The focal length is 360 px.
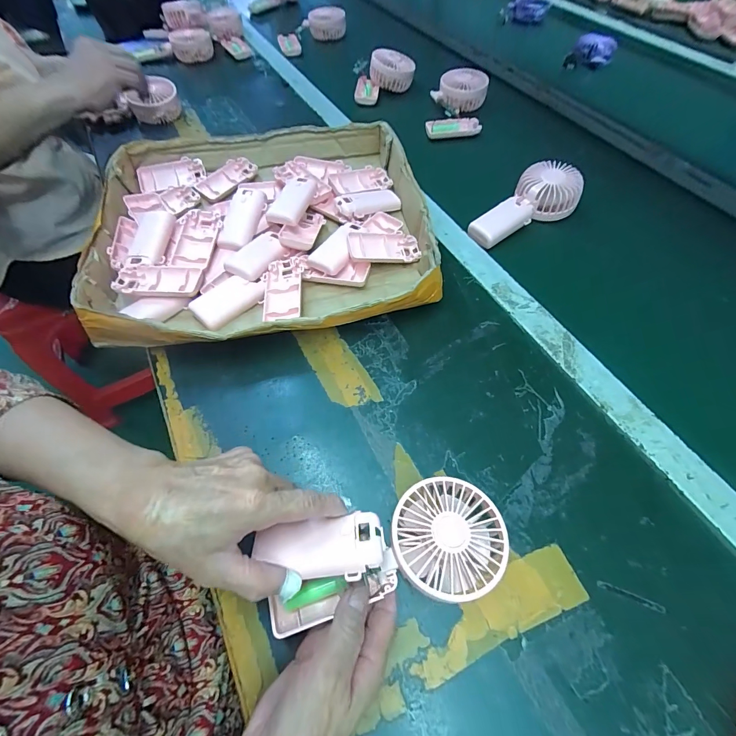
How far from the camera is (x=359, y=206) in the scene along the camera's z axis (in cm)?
50.3

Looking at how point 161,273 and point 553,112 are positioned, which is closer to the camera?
point 161,273

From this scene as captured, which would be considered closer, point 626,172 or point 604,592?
point 604,592

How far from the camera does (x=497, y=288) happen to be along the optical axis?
459 mm

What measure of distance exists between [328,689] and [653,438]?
0.355m

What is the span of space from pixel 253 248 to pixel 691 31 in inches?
48.85

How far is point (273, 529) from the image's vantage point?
0.261 metres

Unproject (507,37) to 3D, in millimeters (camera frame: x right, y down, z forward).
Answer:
(396, -938, 1032)

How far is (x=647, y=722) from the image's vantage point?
0.255m

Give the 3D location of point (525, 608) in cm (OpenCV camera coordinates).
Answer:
(12.5, 19.1, 28.8)

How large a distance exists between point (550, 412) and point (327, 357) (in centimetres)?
24.5

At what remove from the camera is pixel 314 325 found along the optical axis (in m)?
0.382

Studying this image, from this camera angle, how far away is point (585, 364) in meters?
0.398

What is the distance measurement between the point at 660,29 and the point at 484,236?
98.5 centimetres

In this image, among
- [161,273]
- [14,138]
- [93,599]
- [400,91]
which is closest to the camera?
[93,599]

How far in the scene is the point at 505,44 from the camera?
1039mm

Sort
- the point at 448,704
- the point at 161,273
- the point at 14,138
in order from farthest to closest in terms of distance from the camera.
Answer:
the point at 14,138
the point at 161,273
the point at 448,704

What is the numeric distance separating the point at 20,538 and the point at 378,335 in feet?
1.092

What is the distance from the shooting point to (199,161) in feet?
1.878

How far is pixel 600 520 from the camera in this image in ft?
1.052

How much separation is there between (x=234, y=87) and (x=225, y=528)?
1.006 metres

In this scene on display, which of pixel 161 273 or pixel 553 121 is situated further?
pixel 553 121

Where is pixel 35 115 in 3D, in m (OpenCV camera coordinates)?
(-0.453, -0.343, 0.494)
